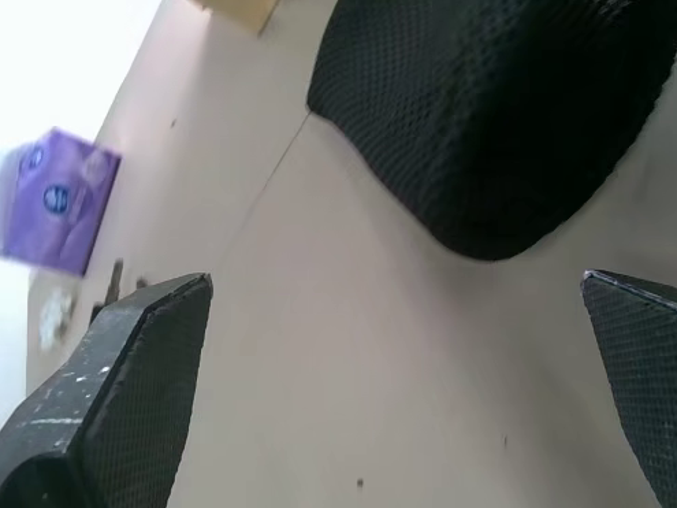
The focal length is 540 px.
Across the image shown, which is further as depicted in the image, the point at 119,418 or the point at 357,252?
the point at 357,252

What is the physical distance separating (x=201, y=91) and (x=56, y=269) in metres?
0.207

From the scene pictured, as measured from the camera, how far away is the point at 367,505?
0.152 metres

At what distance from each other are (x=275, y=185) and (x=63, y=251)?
0.930 ft

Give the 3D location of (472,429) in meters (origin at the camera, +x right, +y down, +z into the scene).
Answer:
(0.033, 0.043, 0.133)

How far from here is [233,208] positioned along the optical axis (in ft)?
0.898

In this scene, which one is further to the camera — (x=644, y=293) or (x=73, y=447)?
(x=644, y=293)

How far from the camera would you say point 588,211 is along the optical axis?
0.127 m

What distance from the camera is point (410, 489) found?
142 millimetres

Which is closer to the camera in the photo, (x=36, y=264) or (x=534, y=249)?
(x=534, y=249)

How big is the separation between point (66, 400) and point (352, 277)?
0.432ft

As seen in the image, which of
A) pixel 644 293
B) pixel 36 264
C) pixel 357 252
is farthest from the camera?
pixel 36 264

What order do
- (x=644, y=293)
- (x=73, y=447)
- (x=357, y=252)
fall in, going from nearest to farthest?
(x=73, y=447) < (x=644, y=293) < (x=357, y=252)

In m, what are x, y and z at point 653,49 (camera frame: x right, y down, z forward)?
(0.071, -0.046, 0.120)

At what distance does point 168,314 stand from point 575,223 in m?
0.096

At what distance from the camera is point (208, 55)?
0.375 metres

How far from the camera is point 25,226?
0.435 metres

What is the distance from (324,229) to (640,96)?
0.383ft

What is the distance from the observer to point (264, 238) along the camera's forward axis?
0.242 meters

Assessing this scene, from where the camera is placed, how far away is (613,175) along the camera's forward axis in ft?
0.413

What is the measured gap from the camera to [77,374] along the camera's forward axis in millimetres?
64

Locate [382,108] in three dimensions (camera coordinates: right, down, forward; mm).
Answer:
(13, -45, 167)

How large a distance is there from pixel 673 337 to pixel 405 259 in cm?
10.1
